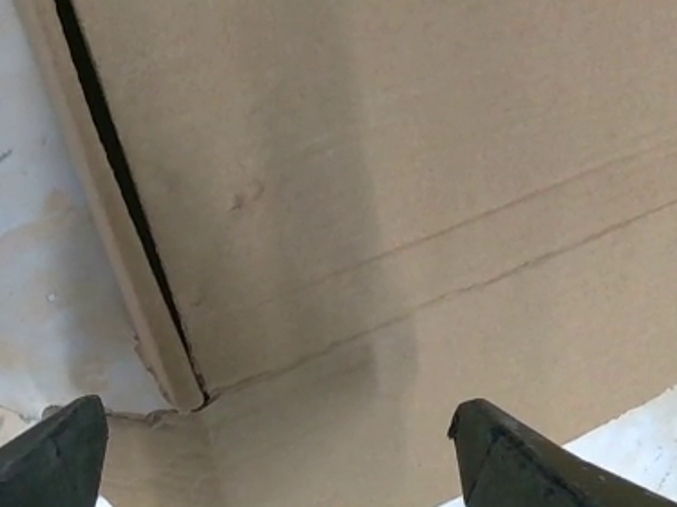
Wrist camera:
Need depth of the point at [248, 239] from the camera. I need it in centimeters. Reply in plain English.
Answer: Seen from the camera, the point at [248, 239] lies at a depth of 14 centimeters.
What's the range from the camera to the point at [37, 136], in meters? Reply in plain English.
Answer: The point at [37, 136] sits 0.18 meters from the camera.
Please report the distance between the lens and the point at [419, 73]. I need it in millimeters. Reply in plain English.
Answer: From where the picture was taken, the point at [419, 73] is about 155 millimeters away.
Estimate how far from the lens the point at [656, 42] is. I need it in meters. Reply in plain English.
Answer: The point at [656, 42] lies at roughly 0.18 meters from the camera.
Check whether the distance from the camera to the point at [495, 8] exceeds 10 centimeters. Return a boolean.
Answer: true
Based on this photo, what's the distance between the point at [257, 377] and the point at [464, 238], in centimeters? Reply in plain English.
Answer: A string stretched from the point at [257, 377] to the point at [464, 238] would measure 6 centimeters.
